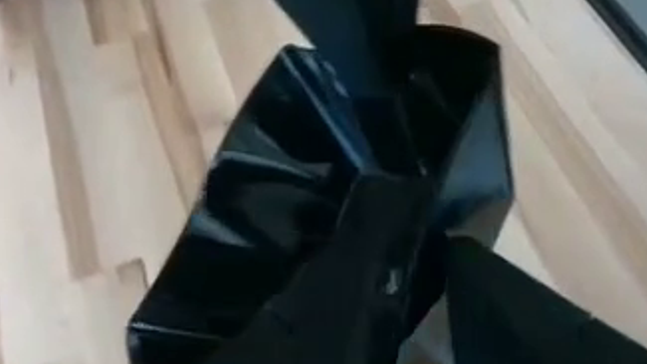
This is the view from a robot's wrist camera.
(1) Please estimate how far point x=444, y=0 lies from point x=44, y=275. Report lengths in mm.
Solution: 338 millimeters
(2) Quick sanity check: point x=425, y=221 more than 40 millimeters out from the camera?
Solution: yes
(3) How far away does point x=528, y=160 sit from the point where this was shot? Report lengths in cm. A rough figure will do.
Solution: 41 centimeters
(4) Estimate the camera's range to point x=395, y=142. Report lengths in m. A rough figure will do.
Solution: 0.13 meters
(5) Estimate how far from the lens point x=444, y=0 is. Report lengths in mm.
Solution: 487 millimeters
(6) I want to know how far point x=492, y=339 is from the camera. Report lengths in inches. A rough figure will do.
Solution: 3 inches
